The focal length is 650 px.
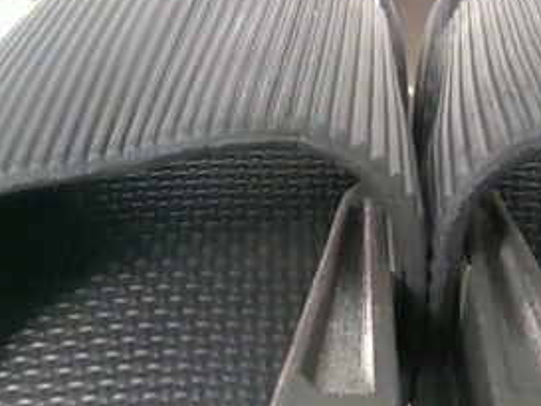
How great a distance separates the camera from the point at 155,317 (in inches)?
4.31

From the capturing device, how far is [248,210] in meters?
0.117

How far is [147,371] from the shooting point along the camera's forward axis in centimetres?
10.5

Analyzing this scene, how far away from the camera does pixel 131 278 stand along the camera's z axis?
0.373ft

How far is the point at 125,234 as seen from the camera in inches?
4.64

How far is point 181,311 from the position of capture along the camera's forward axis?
10.9 centimetres

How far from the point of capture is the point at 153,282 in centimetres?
11.2

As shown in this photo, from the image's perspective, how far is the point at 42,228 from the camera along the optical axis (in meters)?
0.121

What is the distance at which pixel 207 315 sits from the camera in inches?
4.24

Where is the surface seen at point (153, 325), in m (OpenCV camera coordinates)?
(-0.019, 0.020, 0.109)
